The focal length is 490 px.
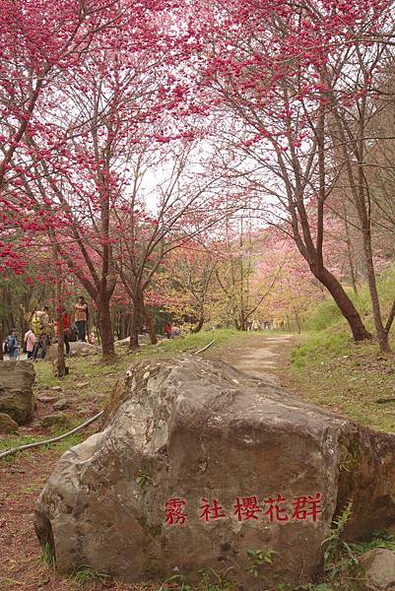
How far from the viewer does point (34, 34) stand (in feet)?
17.5

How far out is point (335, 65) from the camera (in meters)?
9.02

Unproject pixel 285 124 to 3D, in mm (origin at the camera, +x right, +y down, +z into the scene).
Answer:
(1479, -2883, 8227)

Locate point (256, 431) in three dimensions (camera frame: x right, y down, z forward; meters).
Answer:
(0.37, 0.86, 3.09)

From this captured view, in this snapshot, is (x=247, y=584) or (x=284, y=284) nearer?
(x=247, y=584)

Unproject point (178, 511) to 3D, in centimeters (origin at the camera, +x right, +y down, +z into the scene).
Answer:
(-12, 139, 314)

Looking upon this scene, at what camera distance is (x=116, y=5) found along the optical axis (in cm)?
748

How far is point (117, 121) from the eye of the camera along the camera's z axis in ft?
21.4

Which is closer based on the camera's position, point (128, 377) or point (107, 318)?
point (128, 377)

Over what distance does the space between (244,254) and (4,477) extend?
1828 centimetres

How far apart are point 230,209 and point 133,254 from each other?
10.2ft

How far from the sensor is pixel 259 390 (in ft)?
12.3

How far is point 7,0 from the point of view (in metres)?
5.49

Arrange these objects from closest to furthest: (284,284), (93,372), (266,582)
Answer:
(266,582) → (93,372) → (284,284)

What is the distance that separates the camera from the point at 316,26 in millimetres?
5371

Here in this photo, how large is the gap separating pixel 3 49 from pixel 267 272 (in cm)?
2143

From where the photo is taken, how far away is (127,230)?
44.7ft

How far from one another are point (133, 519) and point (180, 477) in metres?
0.41

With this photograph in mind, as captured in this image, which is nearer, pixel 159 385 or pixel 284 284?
pixel 159 385

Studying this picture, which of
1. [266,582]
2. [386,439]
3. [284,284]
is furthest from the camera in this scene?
[284,284]

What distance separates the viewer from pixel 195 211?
1453cm

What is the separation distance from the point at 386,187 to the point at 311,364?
5478 mm

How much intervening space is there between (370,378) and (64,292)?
22.9 ft
